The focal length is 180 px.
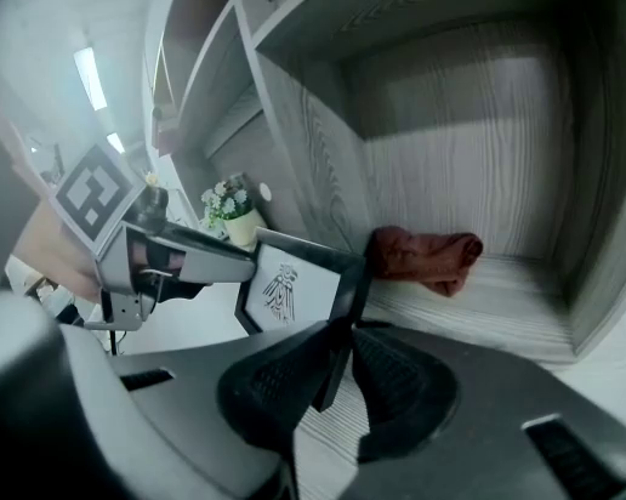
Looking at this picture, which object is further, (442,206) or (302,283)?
(442,206)

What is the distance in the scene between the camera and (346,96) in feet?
0.57

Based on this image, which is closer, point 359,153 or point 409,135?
point 409,135

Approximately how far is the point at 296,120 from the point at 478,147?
0.19m

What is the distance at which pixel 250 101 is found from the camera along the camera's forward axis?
11.21 inches

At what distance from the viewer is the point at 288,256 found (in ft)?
0.51

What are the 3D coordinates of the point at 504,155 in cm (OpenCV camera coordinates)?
(19.0, -9.1, 10.8)

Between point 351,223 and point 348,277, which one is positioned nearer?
point 348,277

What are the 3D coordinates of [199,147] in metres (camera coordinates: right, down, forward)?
(-0.417, -0.350, 0.550)

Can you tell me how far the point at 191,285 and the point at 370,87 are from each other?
30.8cm

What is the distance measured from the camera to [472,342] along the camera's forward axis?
0.374ft

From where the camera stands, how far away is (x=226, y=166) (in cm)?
52.9

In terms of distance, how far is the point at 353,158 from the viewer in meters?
0.20

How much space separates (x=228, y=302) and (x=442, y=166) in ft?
1.20

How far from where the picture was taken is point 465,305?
14.3 cm

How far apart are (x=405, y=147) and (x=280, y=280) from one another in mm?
203

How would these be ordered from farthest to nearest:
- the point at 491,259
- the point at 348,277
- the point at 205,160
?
the point at 205,160, the point at 491,259, the point at 348,277

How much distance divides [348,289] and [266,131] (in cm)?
35.6

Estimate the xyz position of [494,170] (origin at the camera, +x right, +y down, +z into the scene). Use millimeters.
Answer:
(188, -80, 123)

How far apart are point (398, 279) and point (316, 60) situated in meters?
0.27

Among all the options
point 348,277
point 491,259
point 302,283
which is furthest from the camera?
point 491,259

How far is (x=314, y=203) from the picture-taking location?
6.55 inches

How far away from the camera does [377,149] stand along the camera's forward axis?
203mm
